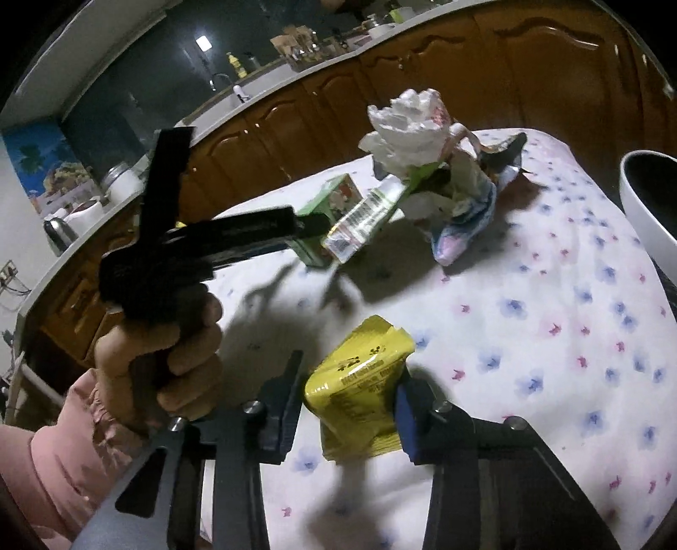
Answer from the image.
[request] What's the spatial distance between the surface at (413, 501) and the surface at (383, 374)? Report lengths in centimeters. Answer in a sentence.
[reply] The estimated distance from the surface at (383, 374) to the surface at (413, 501) is 6.5 cm.
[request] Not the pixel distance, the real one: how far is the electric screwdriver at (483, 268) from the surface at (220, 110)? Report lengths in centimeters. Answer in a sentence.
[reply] I'd need a view that shows the electric screwdriver, and this one doesn't.
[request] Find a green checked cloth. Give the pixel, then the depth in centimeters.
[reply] There isn't a green checked cloth in this view.
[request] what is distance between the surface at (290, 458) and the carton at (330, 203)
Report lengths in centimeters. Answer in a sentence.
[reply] The direct distance between the surface at (290, 458) and the carton at (330, 203) works out to 20.1 cm.
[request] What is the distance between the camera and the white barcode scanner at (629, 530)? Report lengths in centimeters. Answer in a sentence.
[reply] I can't answer that: there isn't a white barcode scanner in the photo.
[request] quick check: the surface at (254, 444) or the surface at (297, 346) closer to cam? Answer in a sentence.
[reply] Between the surface at (254, 444) and the surface at (297, 346), the one that comes first in depth is the surface at (254, 444).
